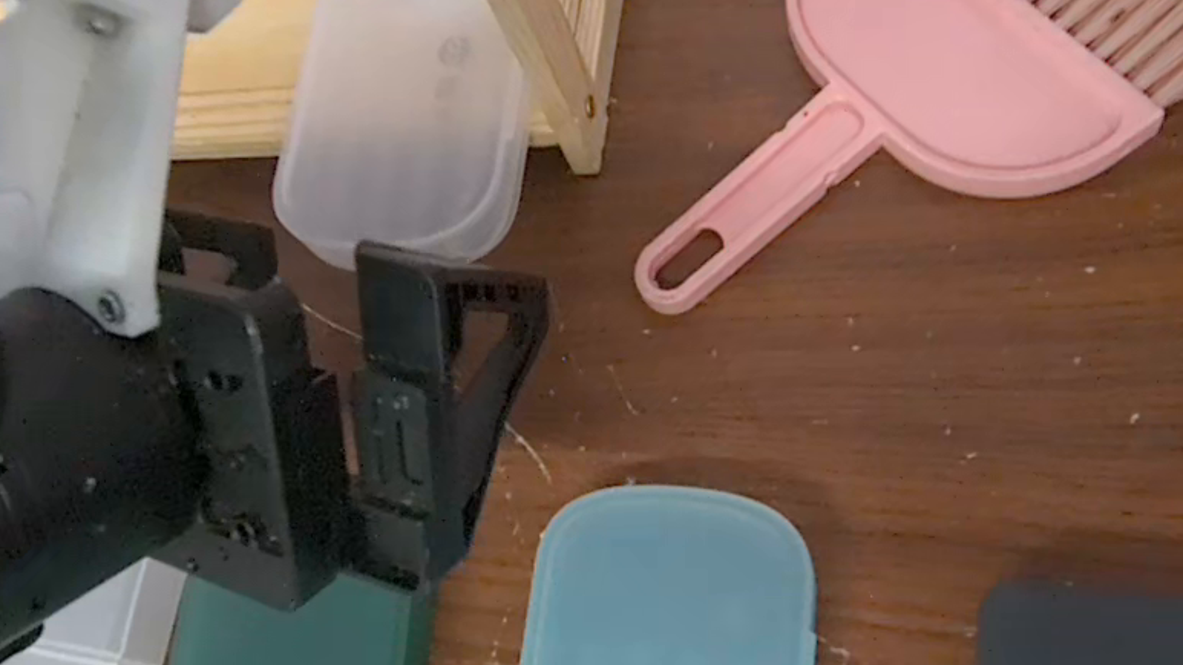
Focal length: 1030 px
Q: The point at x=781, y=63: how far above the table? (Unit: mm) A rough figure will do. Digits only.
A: 0
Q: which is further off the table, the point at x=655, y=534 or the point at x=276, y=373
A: point at x=276, y=373
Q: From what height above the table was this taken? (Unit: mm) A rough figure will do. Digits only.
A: 281
